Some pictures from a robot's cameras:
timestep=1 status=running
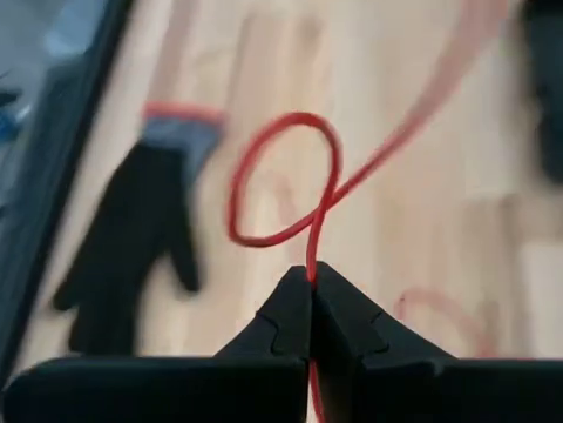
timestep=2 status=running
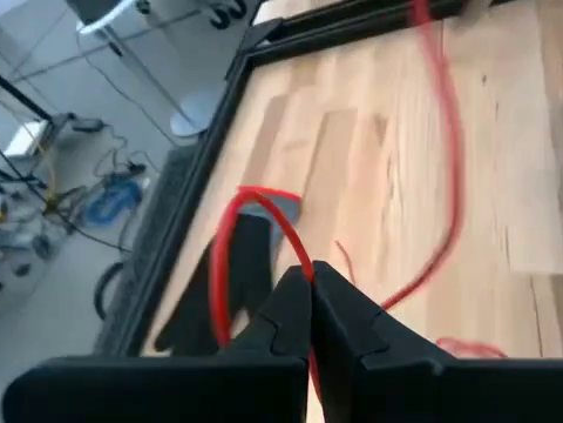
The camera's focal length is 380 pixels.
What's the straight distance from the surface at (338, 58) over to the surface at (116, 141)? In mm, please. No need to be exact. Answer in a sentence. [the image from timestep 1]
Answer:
Measured point to point, the surface at (338, 58) and the surface at (116, 141) are 216mm apart.
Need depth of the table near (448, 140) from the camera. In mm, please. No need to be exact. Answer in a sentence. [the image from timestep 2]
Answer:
The distance from the camera to the table near (448, 140) comes out to 358mm.
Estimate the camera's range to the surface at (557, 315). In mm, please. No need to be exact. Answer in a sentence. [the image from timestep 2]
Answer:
The image puts the surface at (557, 315) at a depth of 249mm.
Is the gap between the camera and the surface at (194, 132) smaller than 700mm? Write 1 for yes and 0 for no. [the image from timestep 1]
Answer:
1
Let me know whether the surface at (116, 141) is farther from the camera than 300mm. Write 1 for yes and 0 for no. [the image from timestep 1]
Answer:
1
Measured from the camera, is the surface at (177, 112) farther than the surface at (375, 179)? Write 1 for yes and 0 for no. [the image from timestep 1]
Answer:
1
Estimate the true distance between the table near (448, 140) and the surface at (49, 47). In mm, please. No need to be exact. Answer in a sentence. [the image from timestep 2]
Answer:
In the real scene, the table near (448, 140) and the surface at (49, 47) are separated by 4470mm, point to point.
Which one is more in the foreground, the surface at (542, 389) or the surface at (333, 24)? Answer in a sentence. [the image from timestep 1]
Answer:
Comparing the surface at (542, 389) with the surface at (333, 24), the nearer to the camera is the surface at (542, 389).
